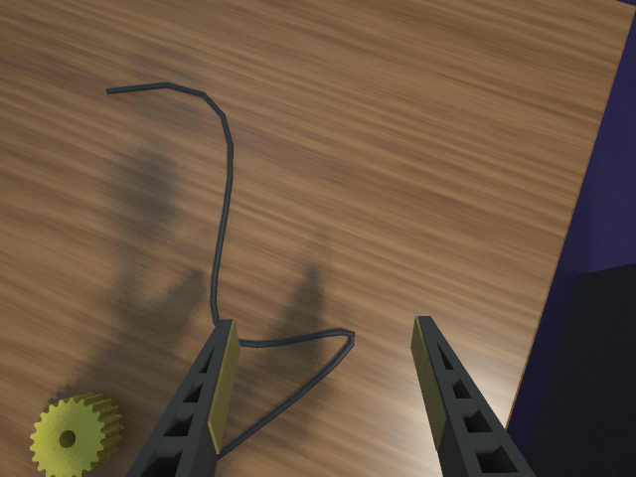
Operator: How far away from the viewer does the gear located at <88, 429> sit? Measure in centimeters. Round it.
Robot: 22 cm
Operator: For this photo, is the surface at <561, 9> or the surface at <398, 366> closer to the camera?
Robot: the surface at <398, 366>
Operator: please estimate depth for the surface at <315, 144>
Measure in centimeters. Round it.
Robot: 27 cm
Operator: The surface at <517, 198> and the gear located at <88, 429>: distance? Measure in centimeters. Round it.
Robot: 28 cm
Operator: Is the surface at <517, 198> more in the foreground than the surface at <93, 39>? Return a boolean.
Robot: true
